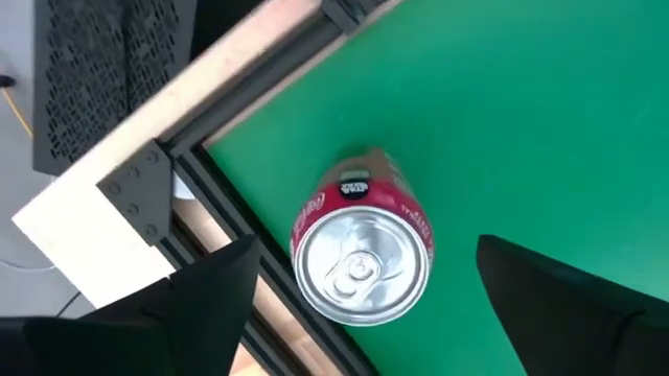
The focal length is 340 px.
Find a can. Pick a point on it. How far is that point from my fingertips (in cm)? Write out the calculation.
Where the fingertips would meet: pixel (368, 250), depth ~ 11.0 cm
Can: pixel (361, 235), depth ~ 12.4 cm
Forward = object depth - fingertip depth = 12.4 - 11.0 = 1.4 cm
Right of the fingertips ~ -0.2 cm
Down from the fingertips ~ -0.3 cm
Distance = sqrt(forward**2 + right**2 + down**2) = sqrt(1.4**2 + (-0.2)**2 + (-0.3)**2) = 1.4 cm
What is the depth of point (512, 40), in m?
0.210
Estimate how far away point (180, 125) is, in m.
0.219
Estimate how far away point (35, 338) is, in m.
0.037
